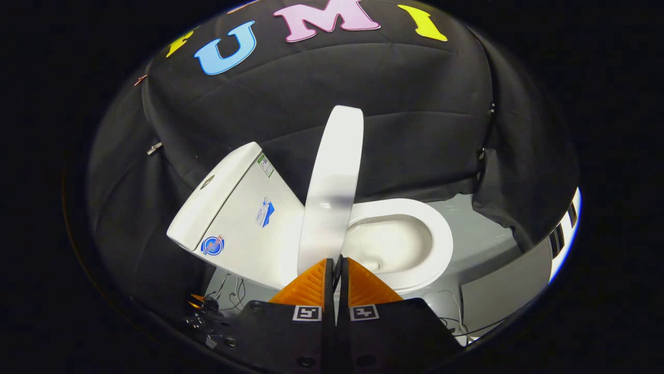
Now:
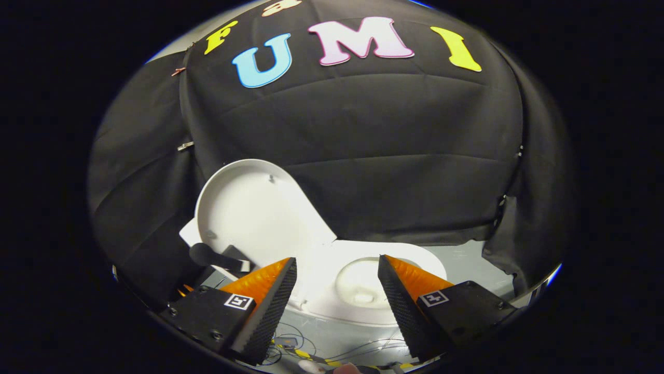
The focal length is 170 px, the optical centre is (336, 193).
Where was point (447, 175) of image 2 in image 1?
[424, 132]
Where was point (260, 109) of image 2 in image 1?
[226, 93]
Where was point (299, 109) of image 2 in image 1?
[267, 84]
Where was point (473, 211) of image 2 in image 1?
[455, 165]
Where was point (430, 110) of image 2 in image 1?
[400, 72]
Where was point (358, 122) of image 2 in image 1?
[329, 88]
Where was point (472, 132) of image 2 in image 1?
[444, 90]
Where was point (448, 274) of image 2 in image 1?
[444, 228]
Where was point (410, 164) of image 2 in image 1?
[386, 124]
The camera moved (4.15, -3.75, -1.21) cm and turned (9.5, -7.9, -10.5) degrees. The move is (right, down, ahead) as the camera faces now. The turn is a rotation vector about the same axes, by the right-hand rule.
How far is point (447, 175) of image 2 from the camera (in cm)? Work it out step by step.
In image 1: (424, 132)
Lens distortion: too large to triangulate
Depth by eye ≈ 66.0 cm
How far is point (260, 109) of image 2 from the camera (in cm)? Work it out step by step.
In image 1: (226, 93)
Lens distortion: too large to triangulate
Depth by eye ≈ 63.1 cm
